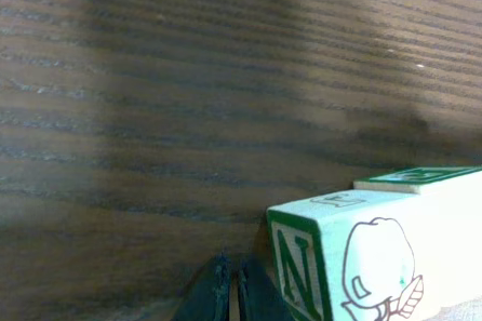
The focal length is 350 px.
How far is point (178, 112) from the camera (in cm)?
9.6
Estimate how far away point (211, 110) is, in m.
0.099
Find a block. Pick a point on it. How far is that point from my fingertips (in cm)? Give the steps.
Where the fingertips would meet: pixel (230, 275), depth ≈ 9.5 cm
Block: pixel (350, 236), depth ≈ 7.7 cm
Forward = object depth − fingertip depth = 7.7 − 9.5 = -1.8 cm
Right of the fingertips ≈ 2.6 cm
Down from the fingertips ≈ -1.5 cm
Total distance = √(forward² + right² + down²) = √((-1.8)² + 2.6² + (-1.5)²) = 3.5 cm
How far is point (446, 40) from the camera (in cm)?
12.8
